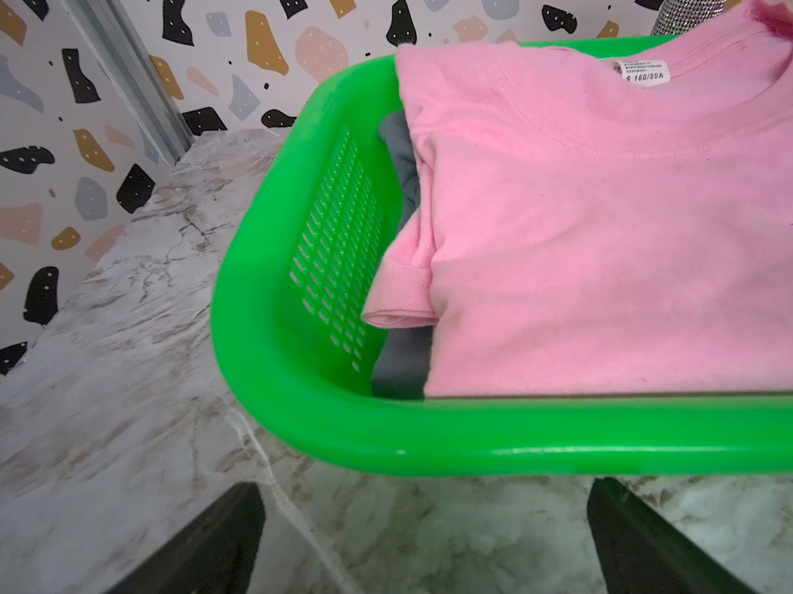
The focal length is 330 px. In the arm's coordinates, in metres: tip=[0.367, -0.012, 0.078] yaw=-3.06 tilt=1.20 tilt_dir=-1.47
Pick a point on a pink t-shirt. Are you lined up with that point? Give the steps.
Pink t-shirt: at (652, 230)
Spot straight below the gripper: (428, 492)
Gap right in the image ≈ 0.097 m
Gap up in the image ≈ 0.092 m
Image right, in the arm's axes = (cos(yaw), sin(yaw)) = (cos(-3.06), sin(-3.06)) = (-0.997, -0.082)
Image up, in the arm's axes = (-sin(yaw), cos(yaw)) = (0.082, -0.997)
Move = gap right × image right + gap up × image up = 0.097 × (-0.997, -0.082) + 0.092 × (0.082, -0.997) = (-0.089, -0.100) m
Target = tip + move = (0.367, -0.012) + (-0.089, -0.100) = (0.278, -0.112) m
Distance to move = √((-0.089)² + (-0.100)²) = 0.134 m
Lined up (within 0.02 m)? 0.134 ≥ 0.02, so no
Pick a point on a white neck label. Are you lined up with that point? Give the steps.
White neck label: at (645, 74)
Spot straight below the gripper: (428, 492)
Gap right in the image ≈ 0.136 m
Gap up in the image ≈ 0.212 m
Image right, in the arm's axes = (cos(yaw), sin(yaw)) = (cos(-3.06), sin(-3.06)) = (-0.997, -0.082)
Image up, in the arm's axes = (-sin(yaw), cos(yaw)) = (0.082, -0.997)
Move = gap right × image right + gap up × image up = 0.136 × (-0.997, -0.082) + 0.212 × (0.082, -0.997) = (-0.118, -0.223) m
Target = tip + move = (0.367, -0.012) + (-0.118, -0.223) = (0.249, -0.235) m
Distance to move = √((-0.118)² + (-0.223)²) = 0.252 m
Lined up (within 0.02 m)? 0.252 ≥ 0.02, so no
